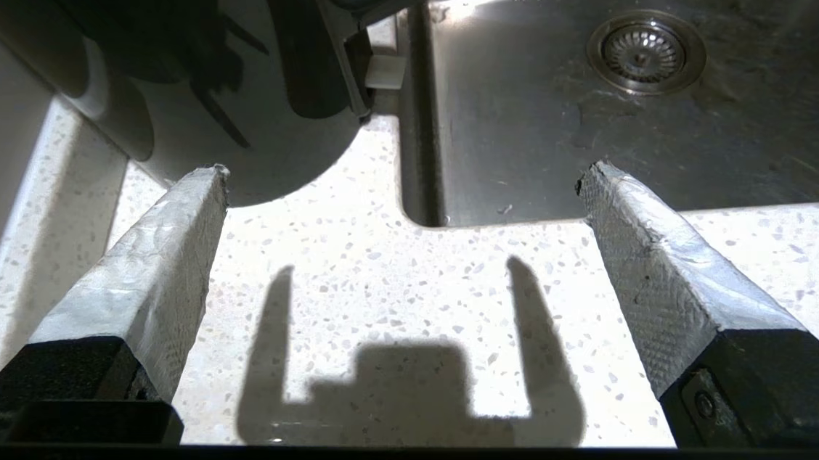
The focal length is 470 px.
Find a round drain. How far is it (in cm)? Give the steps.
Position in the image: (648, 54)
Edge pixels: (587, 52), (705, 52)
Size in the image = 705 - 587 = 118 px
Actual size: about 12.1 cm
Depth = focal length * actual size / size in the image = 470 * 12.1 / 118 = 48.2 cm
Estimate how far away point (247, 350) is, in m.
0.216
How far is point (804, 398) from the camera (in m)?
0.063
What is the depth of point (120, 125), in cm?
19.7
